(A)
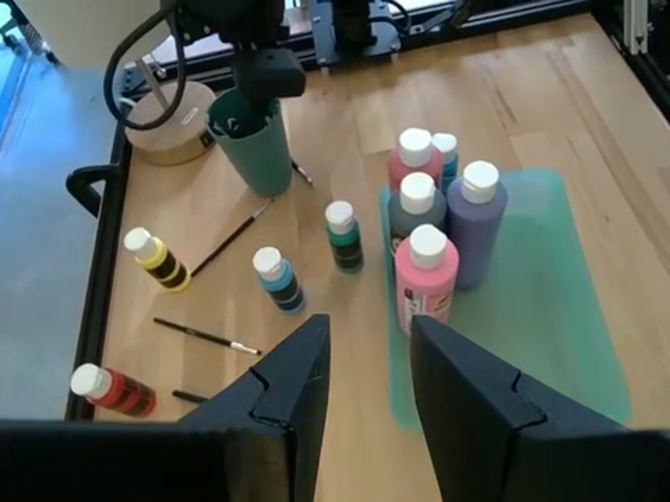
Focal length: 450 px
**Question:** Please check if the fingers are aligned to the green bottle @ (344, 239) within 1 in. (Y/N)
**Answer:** N

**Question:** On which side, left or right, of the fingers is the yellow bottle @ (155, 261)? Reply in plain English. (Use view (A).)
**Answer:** It's left for the yellow bottle @ (155, 261).

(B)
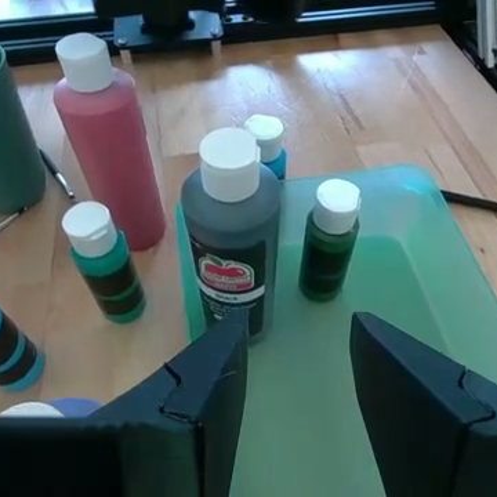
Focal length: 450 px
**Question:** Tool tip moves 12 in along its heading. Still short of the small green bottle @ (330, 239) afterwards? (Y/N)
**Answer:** N

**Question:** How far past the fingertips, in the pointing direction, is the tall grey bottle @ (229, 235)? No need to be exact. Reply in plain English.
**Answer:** Approx. 4 in.

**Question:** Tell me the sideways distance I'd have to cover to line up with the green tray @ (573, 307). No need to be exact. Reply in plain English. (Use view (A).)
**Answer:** 9 in to the right or so.

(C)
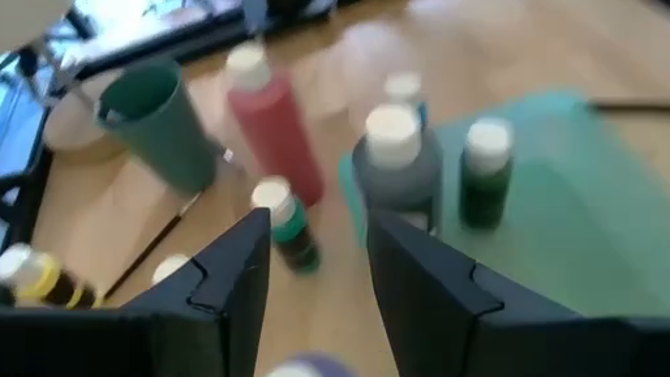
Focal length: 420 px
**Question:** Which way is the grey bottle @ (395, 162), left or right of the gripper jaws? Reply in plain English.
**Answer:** Right.

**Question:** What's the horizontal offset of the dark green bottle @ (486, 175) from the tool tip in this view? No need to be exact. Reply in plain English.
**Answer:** About 5 in to the right.

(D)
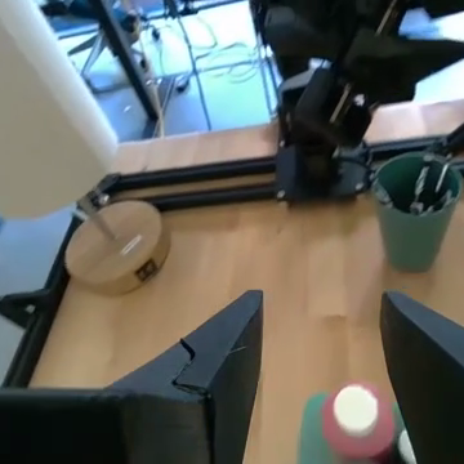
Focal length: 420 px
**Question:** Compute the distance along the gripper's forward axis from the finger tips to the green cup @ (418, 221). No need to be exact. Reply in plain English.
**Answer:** 11 in or so.

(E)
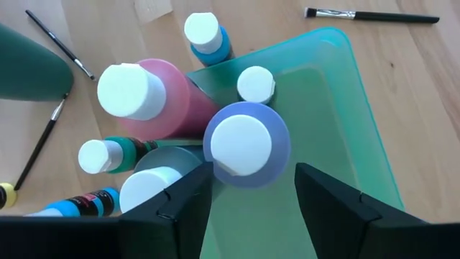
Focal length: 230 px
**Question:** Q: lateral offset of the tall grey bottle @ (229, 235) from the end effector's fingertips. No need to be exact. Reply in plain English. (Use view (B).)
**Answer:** Around 1 in to the left.

